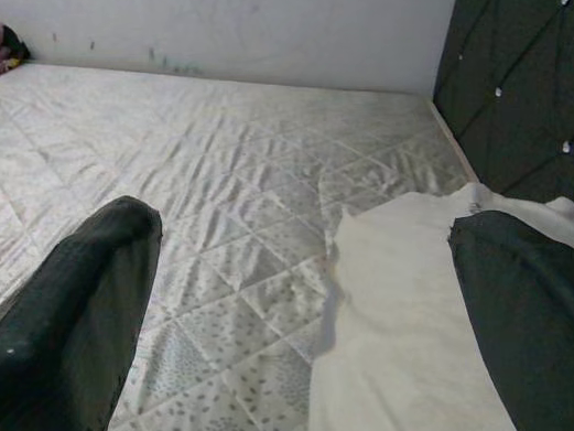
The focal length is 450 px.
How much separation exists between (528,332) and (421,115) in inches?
47.12

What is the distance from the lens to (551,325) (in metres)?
0.071

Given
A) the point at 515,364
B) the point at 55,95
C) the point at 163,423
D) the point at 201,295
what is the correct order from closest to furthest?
the point at 515,364, the point at 163,423, the point at 201,295, the point at 55,95

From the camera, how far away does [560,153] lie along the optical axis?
2.192ft

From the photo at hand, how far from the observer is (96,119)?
1.066 metres

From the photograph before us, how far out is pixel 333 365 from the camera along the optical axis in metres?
0.427

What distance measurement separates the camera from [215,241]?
72.1 cm

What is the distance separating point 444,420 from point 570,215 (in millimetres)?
364

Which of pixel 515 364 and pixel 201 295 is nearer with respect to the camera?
pixel 515 364

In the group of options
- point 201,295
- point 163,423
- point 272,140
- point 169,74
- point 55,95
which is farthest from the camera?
point 169,74

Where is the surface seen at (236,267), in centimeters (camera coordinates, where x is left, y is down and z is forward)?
(7.7, 7.8, 67.7)

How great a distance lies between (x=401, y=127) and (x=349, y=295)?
742mm

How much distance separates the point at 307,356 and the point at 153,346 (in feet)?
0.621

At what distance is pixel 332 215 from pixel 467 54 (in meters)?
0.571

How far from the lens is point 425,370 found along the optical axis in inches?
14.48

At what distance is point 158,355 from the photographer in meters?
0.538

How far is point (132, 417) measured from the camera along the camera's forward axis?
1.552 feet

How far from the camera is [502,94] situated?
2.827ft

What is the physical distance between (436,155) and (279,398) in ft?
2.287

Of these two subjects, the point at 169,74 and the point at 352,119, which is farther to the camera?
the point at 169,74

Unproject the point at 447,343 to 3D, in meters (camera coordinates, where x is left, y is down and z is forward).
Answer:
(-0.134, 0.107, 0.383)

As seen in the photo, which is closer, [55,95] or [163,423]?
[163,423]

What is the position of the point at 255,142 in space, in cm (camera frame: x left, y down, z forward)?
(7.3, -16.6, 102.0)
